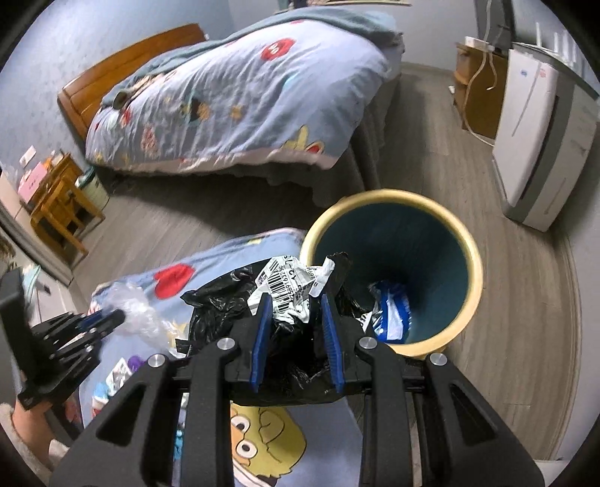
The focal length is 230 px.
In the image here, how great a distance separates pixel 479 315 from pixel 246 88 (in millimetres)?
764

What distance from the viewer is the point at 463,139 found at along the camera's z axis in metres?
0.852

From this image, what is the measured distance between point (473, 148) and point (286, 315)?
120.8cm

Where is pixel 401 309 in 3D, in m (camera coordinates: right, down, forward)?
(0.228, 0.140, 0.453)

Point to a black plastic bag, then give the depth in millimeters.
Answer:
(221, 299), 167 millimeters

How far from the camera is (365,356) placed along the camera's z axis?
0.238ft

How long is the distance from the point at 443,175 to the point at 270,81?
71.3 cm

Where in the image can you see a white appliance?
(536, 124)

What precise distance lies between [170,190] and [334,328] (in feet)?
3.837

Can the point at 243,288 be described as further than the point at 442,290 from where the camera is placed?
No

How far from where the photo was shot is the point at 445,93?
127.7 cm

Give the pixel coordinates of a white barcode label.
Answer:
[288, 284]

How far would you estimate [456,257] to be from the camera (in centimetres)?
29.6

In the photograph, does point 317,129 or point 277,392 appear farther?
point 317,129

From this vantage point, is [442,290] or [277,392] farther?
[442,290]

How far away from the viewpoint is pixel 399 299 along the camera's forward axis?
46.5cm

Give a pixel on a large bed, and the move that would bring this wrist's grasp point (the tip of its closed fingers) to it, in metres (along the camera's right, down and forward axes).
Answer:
(244, 93), offset (-0.116, -0.367, 0.286)

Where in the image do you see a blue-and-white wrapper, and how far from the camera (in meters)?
(392, 311), 0.452 meters

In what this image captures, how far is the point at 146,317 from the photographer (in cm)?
21.7

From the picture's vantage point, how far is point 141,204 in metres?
1.023

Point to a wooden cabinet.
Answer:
(472, 86)

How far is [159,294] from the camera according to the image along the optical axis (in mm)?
356

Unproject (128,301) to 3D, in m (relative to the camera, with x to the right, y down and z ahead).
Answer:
(-0.199, 0.066, 0.213)
